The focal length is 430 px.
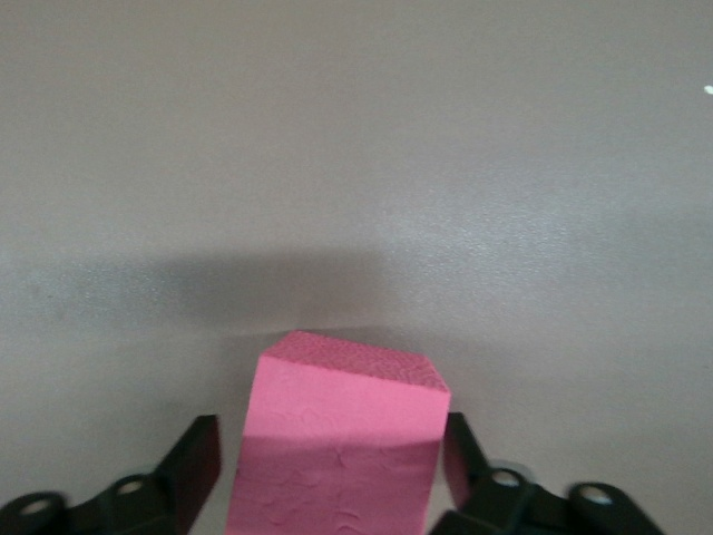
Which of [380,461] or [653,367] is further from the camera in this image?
[653,367]

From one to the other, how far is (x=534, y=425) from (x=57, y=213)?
0.751 ft

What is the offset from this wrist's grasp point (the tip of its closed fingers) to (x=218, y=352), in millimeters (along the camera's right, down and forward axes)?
(-50, -23, 24)

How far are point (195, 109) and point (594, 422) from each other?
0.221 m

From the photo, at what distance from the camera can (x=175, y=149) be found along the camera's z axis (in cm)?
18.8

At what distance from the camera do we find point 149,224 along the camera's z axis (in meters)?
0.188

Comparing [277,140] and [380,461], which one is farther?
[277,140]

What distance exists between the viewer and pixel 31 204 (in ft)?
0.620

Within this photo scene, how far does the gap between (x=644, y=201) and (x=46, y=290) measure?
264 mm

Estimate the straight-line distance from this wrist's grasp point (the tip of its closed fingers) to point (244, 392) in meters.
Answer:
0.047

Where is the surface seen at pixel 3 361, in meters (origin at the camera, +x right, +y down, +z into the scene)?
(-0.158, 0.041, 0.190)

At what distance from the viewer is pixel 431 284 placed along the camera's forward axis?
0.611ft

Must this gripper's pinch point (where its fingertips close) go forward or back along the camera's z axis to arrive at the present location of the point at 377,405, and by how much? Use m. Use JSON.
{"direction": "back", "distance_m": 0.036}

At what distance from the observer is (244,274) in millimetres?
188

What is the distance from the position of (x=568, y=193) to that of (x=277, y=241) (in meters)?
0.127

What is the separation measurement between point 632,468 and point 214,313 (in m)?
0.194

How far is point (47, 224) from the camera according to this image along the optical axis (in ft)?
0.620

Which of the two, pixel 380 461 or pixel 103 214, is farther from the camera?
pixel 103 214

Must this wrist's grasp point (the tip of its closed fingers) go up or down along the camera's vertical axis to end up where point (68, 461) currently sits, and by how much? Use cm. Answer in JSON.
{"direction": "down", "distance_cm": 2.6}

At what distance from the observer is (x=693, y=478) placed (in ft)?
0.606

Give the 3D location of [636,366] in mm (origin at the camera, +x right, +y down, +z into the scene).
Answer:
(120, 42, 185)

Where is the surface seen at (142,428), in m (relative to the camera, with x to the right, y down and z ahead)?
(-0.096, 0.070, 0.189)

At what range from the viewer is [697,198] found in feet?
0.602

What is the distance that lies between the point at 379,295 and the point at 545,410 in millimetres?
88

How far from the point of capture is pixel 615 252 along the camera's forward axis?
18.4 cm
